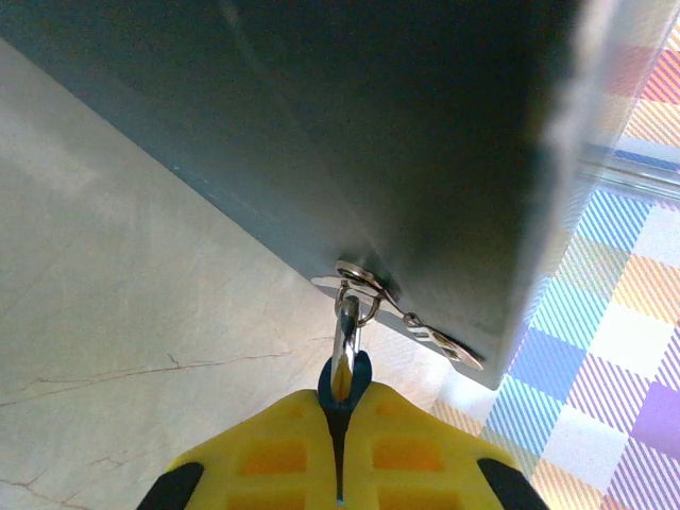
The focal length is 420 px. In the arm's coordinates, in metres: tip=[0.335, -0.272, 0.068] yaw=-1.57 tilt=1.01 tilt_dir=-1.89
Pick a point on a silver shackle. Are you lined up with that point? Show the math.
Silver shackle: at (345, 324)
Where the gripper would land if lowered straight down: (187, 323)
Error right in the picture ≈ 0.013 m
Error up in the picture ≈ 0.014 m
Picture right, in the arm's axes = (cos(yaw), sin(yaw)) = (cos(-1.57), sin(-1.57)) = (0.001, -1.000)
Picture up, in the arm's axes = (-sin(yaw), cos(yaw)) = (1.000, 0.001)
Move = error right × picture right + error up × picture up = 0.013 × (0.001, -1.000) + 0.014 × (1.000, 0.001) = (0.014, -0.013) m
Target = tip + move = (0.335, -0.272) + (0.014, -0.013) = (0.349, -0.285) m
Length of the move = √(0.014² + (-0.013)²) = 0.019 m
Lined up (within 0.02 m)? 0.019 < 0.02, so yes
